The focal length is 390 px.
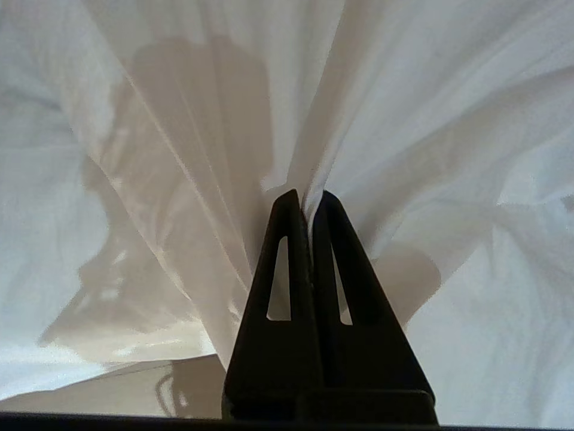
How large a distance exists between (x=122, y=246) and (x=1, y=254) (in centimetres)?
8.1

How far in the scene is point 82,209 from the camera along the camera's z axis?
10.43 inches

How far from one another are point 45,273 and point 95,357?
0.08 m

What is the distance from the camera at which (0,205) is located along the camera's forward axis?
0.26 meters

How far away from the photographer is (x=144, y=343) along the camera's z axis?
293 mm

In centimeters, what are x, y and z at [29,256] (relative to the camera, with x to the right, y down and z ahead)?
(-17.8, 2.8, 26.0)

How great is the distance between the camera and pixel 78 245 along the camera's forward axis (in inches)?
10.40

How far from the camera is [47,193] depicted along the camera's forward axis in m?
0.26

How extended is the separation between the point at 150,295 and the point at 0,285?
3.96 inches

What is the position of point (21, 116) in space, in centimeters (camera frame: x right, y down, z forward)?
(-19.3, -7.2, 27.4)

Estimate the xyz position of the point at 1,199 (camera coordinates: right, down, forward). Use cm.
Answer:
(-19.7, -1.1, 25.9)

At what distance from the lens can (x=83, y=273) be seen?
0.27 metres

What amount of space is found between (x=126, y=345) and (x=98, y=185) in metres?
0.12

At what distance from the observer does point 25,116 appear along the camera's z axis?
0.27m

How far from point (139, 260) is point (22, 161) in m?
0.11

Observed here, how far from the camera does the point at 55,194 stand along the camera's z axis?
264 millimetres

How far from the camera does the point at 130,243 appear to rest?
0.27 m
